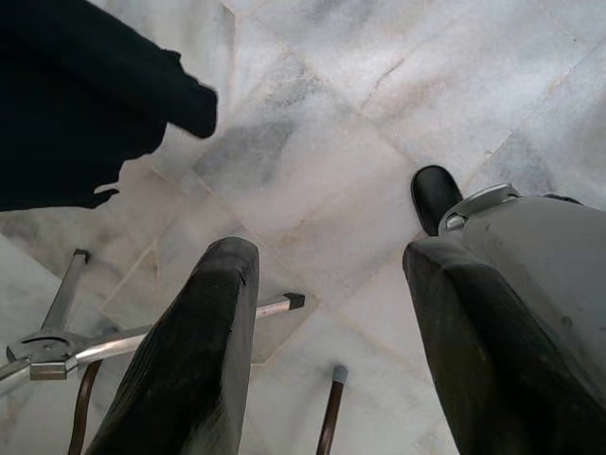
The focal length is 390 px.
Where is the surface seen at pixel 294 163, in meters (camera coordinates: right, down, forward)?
(-0.016, -0.106, 0.640)

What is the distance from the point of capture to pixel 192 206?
0.69m

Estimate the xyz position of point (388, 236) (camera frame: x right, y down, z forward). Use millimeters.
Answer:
(137, 15, 627)

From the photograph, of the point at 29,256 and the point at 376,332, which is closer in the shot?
the point at 376,332

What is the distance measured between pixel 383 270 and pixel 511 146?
27.3 centimetres

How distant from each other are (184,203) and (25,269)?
1.274ft

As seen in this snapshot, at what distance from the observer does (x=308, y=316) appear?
67.0cm

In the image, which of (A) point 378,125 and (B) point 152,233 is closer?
(A) point 378,125

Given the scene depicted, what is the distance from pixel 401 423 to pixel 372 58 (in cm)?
61.0

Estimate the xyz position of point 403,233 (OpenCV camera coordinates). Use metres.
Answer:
(0.161, 0.011, 0.622)

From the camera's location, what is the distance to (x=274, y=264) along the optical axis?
67.0cm

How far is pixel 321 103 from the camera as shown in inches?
24.37

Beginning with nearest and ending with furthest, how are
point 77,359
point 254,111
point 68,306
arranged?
point 77,359 → point 68,306 → point 254,111

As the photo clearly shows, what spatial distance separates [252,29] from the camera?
0.62 m

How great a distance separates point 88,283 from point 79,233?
10.0 centimetres

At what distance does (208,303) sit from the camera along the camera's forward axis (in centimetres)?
6.5

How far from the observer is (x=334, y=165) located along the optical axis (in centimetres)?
62.8

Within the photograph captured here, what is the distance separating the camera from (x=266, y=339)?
0.69 metres

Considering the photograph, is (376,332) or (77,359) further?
(376,332)

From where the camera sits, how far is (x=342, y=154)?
62.4 centimetres

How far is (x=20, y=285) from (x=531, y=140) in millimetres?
985

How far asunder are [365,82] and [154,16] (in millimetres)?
378

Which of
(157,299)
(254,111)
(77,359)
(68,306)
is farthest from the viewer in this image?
(157,299)
